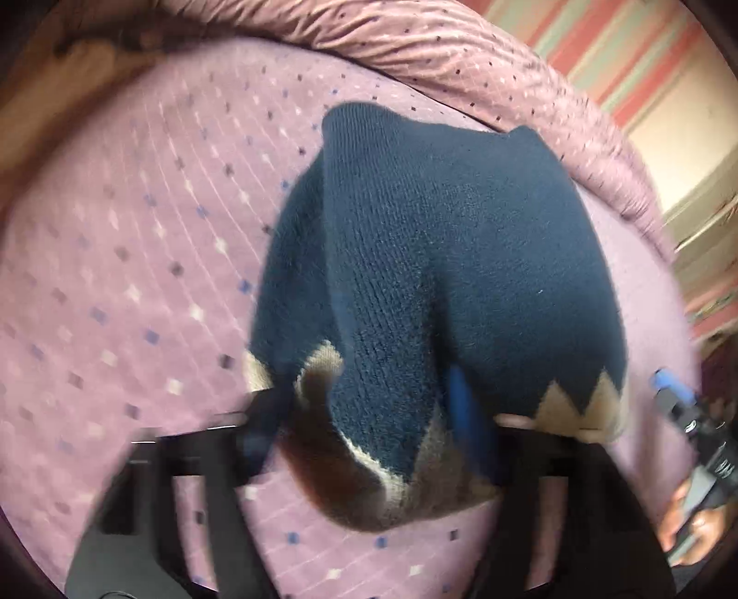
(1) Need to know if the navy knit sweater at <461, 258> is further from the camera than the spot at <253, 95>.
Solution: No.
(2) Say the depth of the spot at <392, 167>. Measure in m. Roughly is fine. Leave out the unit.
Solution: 0.16
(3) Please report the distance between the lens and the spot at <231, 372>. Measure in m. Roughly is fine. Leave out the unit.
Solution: 0.14
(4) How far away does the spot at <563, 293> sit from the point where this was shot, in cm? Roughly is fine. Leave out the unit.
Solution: 14
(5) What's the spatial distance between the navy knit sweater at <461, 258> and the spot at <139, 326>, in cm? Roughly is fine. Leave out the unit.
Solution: 19
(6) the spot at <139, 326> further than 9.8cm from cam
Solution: Yes.
